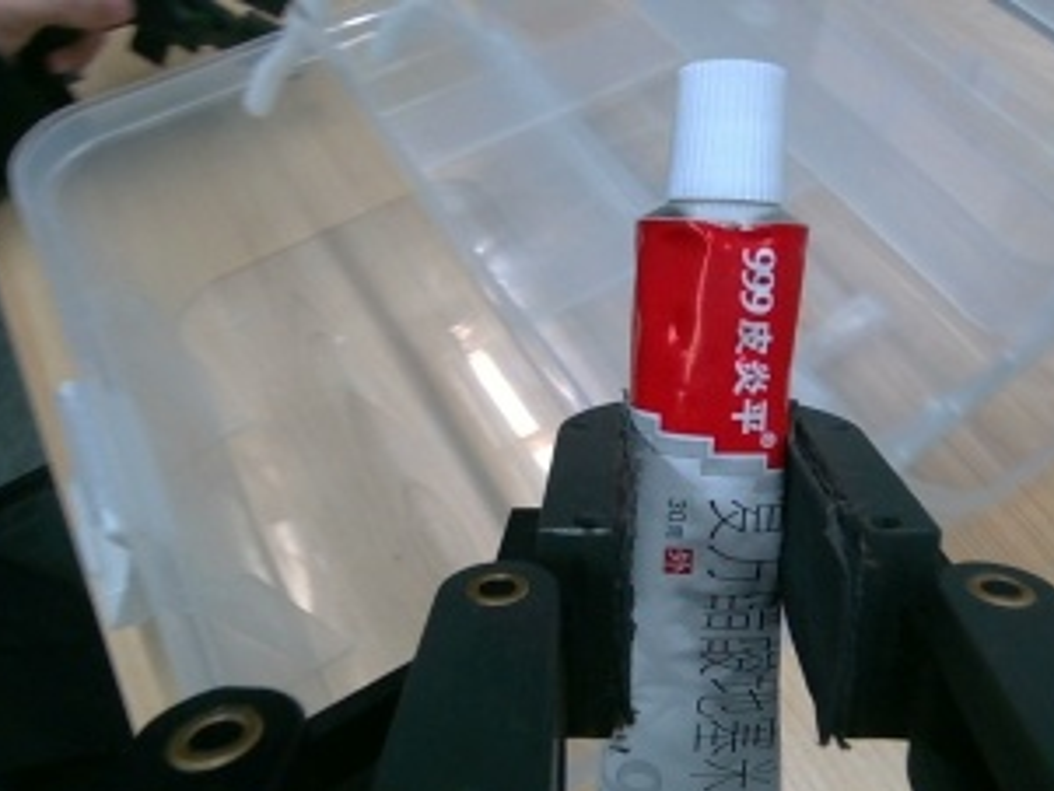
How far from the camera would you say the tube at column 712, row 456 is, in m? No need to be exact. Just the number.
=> 0.09
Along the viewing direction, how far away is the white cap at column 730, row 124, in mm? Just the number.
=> 94
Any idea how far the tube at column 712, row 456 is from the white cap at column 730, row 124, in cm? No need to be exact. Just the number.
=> 4
